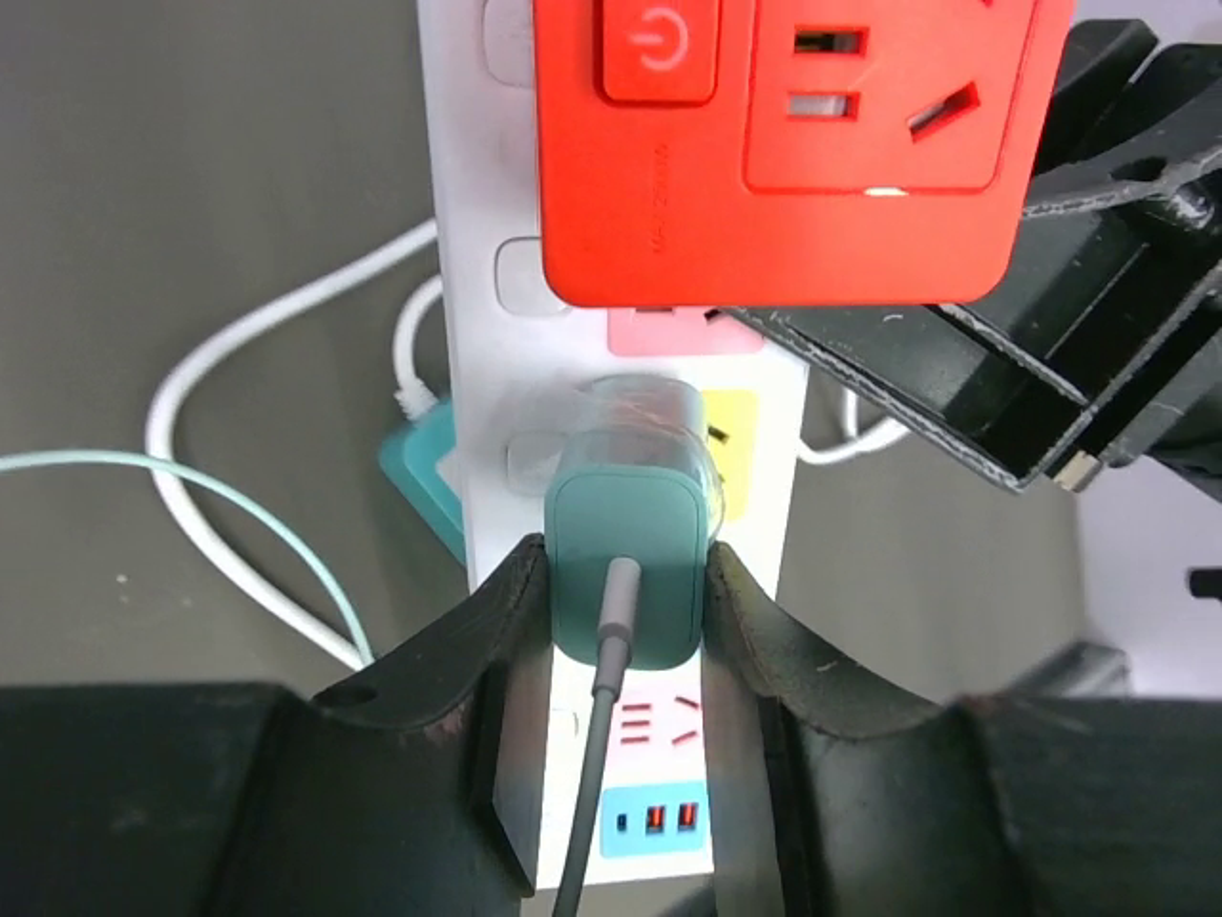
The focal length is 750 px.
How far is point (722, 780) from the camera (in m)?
0.098
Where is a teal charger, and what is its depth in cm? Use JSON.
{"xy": [634, 491], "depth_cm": 12.2}
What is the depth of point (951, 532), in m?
0.516
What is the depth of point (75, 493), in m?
0.238
